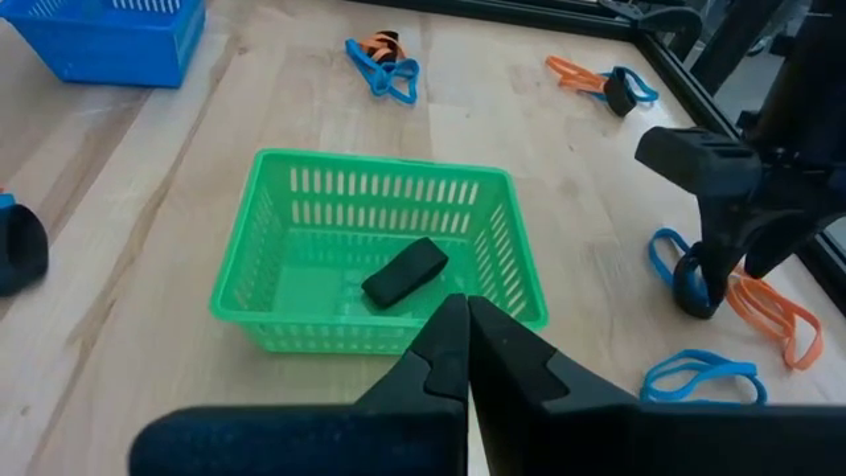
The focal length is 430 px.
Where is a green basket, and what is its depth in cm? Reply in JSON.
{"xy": [292, 324], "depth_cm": 18.2}
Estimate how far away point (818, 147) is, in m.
0.223
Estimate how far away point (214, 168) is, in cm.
30.6
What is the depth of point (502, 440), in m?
0.071
